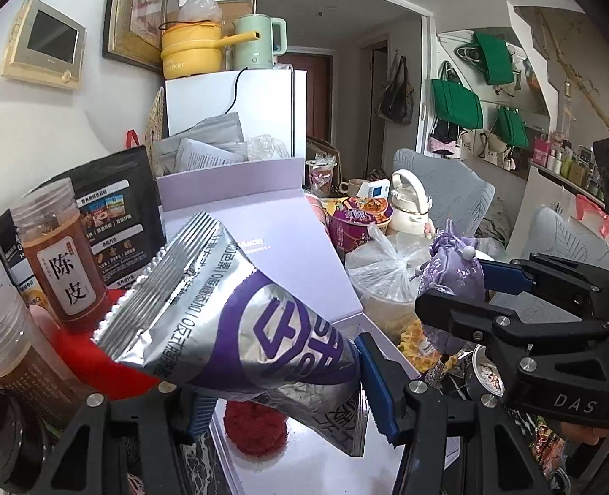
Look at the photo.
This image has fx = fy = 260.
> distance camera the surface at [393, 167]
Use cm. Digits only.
86.7
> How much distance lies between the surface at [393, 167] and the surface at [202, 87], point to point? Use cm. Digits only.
73.0
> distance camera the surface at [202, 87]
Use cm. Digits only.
72.3
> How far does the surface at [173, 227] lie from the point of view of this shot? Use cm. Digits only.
32.5
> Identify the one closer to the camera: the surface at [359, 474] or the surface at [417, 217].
surface at [359, 474]
